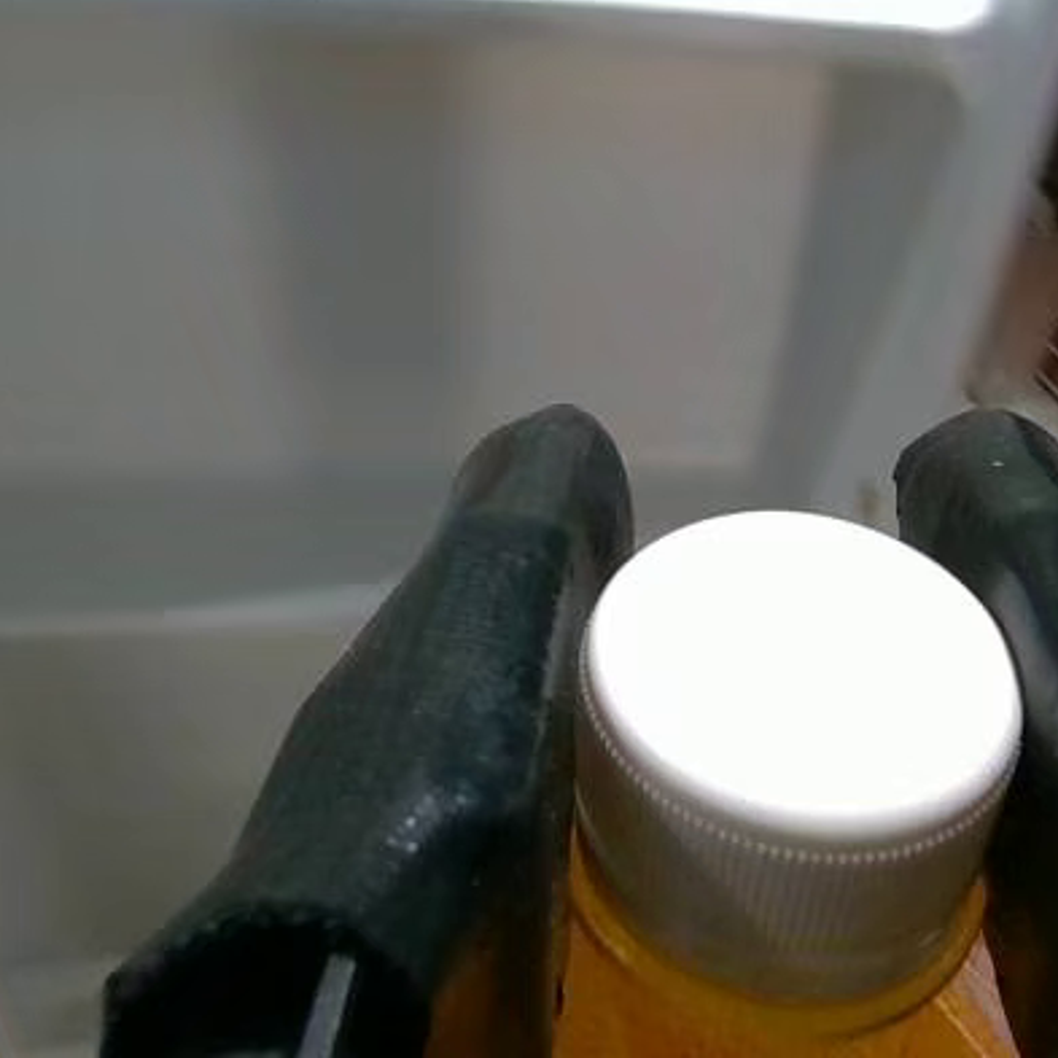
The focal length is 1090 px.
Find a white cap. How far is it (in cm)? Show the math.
Location: (803, 706)
Edges: (709, 976), (856, 525)
Size in the image = sqrt((856 - 709)^2 + (976 - 525)^2) = 474 px
Actual size: about 3.1 cm
Depth = focal length * actual size / size in the image = 1090 * 3.1 / 474 = 7.1 cm
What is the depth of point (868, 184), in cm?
32.4
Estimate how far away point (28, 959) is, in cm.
48.4
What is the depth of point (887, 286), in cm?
33.0
